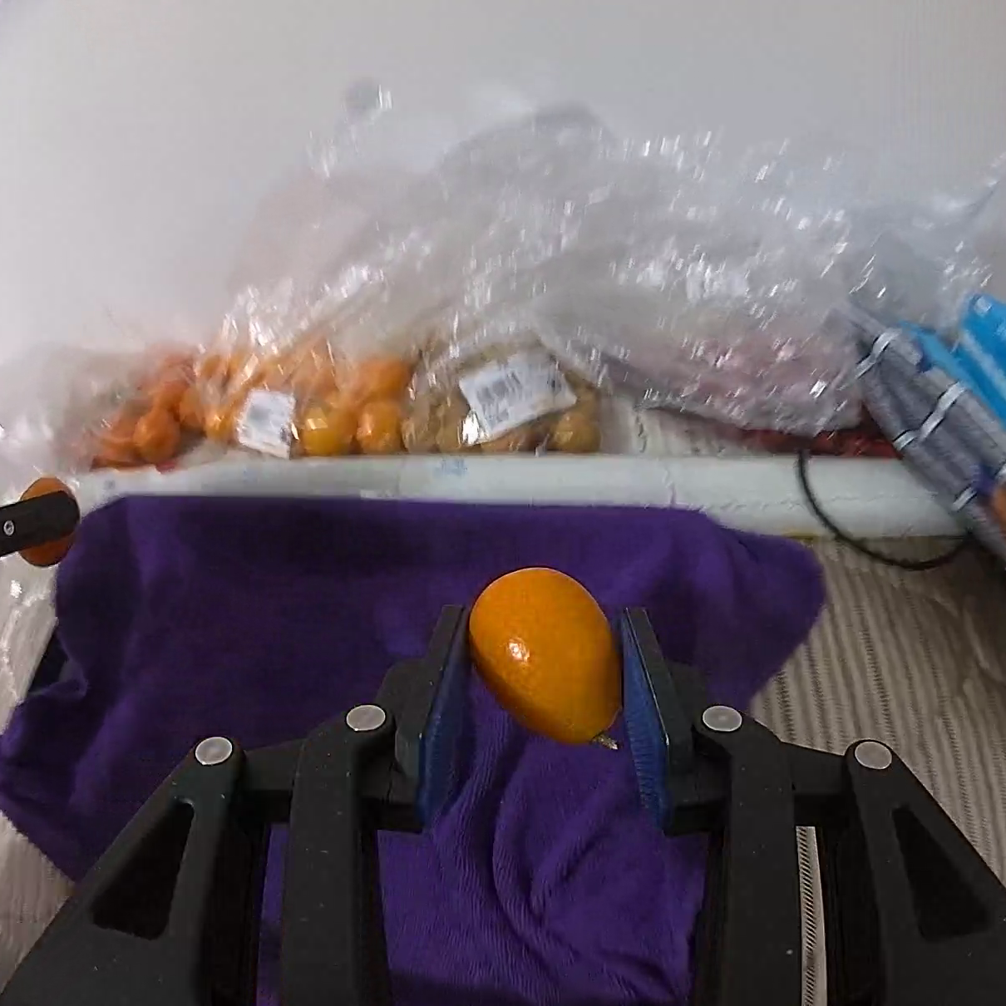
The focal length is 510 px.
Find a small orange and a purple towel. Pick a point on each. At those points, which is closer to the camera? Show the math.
Small orange: at (540, 639), depth ≈ 10.1 cm
Purple towel: at (249, 621), depth ≈ 21.2 cm
Depths: 10.1 < 21.2
Answer: small orange
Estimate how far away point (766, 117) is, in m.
0.240
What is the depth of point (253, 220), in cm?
28.6
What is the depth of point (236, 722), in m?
0.177
